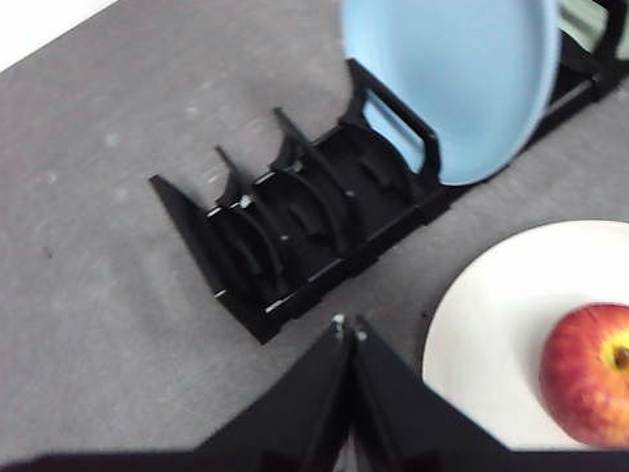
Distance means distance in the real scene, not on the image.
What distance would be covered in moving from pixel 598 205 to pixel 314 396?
1.219 feet

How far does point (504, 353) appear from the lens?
369 mm

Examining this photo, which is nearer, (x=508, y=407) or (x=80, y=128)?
(x=508, y=407)

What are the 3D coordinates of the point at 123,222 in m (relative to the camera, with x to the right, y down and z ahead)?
(-0.164, -0.012, 0.523)

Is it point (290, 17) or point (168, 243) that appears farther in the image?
point (290, 17)

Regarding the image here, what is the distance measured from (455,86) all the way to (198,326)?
25.5 centimetres

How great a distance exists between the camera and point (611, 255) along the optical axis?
1.215ft

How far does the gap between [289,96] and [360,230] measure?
0.613 ft

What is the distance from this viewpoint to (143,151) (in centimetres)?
56.3

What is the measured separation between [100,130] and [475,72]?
1.240ft

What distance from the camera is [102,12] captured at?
2.292 ft

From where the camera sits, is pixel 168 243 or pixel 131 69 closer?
pixel 168 243

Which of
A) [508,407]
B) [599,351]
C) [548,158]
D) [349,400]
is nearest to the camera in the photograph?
[349,400]

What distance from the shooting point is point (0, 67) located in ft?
2.255

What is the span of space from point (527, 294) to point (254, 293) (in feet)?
0.601

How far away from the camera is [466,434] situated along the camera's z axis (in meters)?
0.082

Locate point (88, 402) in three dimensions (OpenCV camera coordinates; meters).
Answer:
(-0.162, 0.119, 0.443)

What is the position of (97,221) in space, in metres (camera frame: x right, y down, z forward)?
(-0.189, -0.013, 0.533)

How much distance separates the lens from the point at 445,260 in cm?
41.9

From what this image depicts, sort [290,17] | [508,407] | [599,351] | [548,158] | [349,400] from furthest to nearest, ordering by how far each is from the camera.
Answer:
1. [290,17]
2. [548,158]
3. [508,407]
4. [599,351]
5. [349,400]

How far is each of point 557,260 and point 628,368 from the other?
0.342 feet

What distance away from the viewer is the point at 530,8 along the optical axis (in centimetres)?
33.0

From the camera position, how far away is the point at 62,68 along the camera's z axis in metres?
0.663
